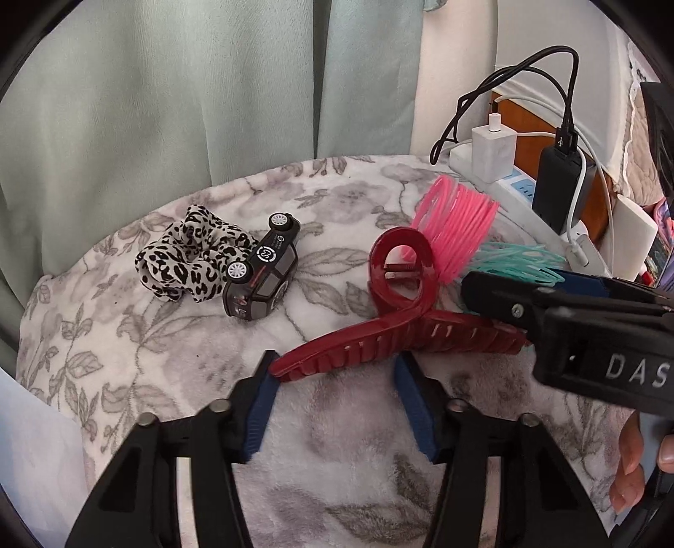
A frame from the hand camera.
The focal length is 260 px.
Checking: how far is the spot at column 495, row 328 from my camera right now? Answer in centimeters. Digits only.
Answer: 10.1
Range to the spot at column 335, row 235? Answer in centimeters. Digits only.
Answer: 18.8
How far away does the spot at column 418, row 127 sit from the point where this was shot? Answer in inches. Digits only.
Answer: 10.8
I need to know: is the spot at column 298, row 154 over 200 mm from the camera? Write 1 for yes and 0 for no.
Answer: 1
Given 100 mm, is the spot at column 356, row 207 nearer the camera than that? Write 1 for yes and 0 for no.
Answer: 0
